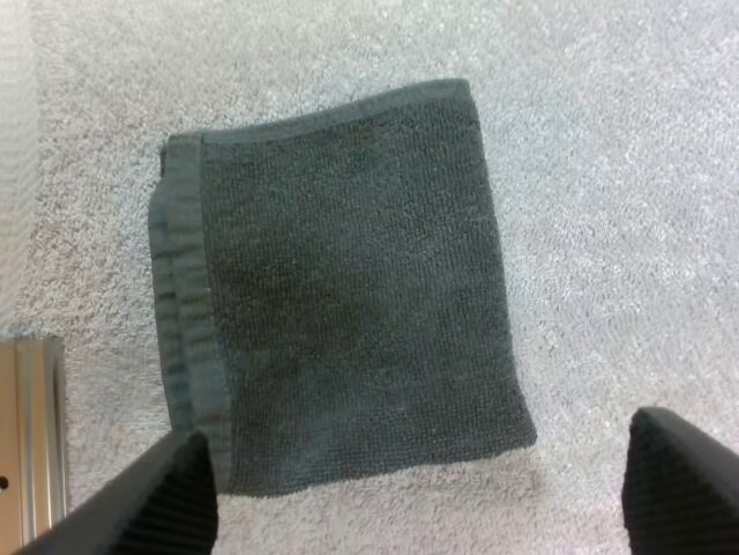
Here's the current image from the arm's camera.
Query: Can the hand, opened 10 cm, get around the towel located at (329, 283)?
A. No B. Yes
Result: A.
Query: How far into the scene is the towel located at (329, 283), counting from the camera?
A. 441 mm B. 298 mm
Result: B.
